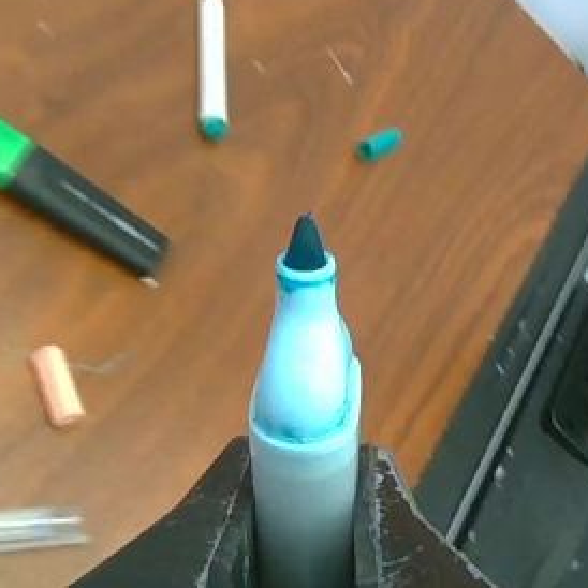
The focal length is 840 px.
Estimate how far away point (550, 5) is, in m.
0.728
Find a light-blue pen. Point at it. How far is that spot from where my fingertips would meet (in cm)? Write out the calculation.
Where the fingertips would meet: at (310, 460), depth ≈ 14.8 cm
Light-blue pen: at (307, 391), depth ≈ 10.4 cm
Forward = object depth - fingertip depth = 10.4 - 14.8 = -4.4 cm
Right of the fingertips ≈ 0.2 cm
Down from the fingertips ≈ -1.6 cm
Distance = sqrt(forward^2 + right^2 + down^2) = sqrt((-4.4)^2 + 0.2^2 + (-1.6)^2) = 4.7 cm
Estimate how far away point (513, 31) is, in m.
0.654
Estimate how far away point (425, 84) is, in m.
0.558
